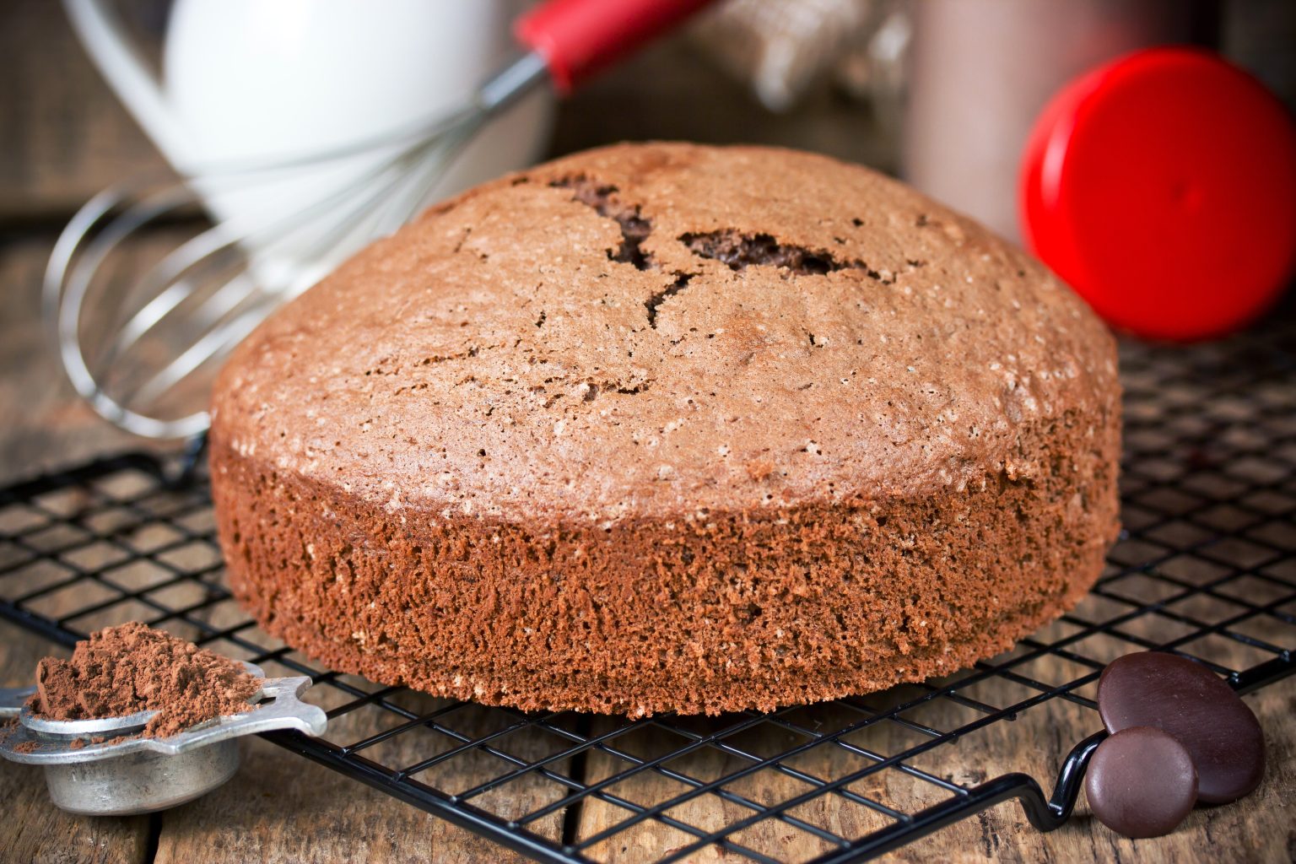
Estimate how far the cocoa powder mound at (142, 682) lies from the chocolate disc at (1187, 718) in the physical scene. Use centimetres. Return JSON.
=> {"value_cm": 20.8}
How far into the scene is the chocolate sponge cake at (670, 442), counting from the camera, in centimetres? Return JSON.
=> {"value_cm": 38.1}
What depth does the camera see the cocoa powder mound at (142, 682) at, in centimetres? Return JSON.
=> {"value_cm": 37.8}
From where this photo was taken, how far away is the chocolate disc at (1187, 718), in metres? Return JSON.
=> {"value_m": 0.385}
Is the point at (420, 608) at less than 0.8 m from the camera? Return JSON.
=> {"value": true}
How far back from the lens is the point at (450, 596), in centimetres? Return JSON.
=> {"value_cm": 39.6}
